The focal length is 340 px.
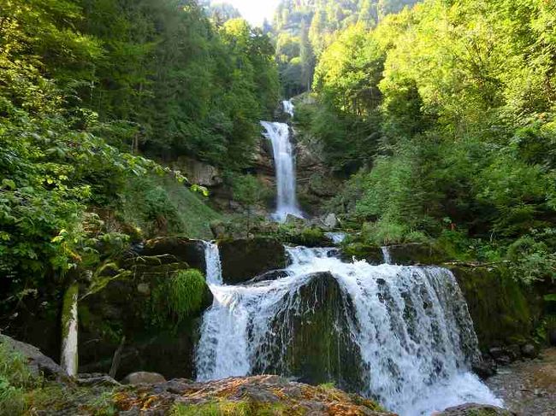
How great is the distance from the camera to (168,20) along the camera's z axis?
16.9 m

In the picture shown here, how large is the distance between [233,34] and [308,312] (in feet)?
111

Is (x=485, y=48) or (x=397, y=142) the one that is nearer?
(x=485, y=48)

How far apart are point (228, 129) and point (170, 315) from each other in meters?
16.2

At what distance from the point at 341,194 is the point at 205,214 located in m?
8.85

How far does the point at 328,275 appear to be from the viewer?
260 inches

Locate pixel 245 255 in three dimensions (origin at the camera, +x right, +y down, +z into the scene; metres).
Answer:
(-0.95, 1.38, 9.65)

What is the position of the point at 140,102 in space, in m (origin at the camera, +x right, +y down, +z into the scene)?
(-6.33, -4.89, 15.45)

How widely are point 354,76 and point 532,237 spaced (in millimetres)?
19348

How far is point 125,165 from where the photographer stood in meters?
2.88

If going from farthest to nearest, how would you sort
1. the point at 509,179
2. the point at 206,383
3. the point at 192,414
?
the point at 509,179 → the point at 206,383 → the point at 192,414

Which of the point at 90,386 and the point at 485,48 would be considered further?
the point at 485,48

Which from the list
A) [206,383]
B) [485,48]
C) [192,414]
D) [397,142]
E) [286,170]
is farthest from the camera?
[286,170]

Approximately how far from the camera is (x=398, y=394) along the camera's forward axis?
20.0 ft

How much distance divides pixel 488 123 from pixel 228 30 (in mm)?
29750

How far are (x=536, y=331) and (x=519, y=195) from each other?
4072 mm

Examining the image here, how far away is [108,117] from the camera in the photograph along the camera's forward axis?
12.9 m

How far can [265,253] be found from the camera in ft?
32.4

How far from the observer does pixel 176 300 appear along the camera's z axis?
19.6ft

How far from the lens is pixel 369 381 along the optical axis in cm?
607

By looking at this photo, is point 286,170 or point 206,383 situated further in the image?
point 286,170

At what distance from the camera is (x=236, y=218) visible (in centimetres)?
1672

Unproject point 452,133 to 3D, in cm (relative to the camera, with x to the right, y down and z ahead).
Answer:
(811, -347, 1562)
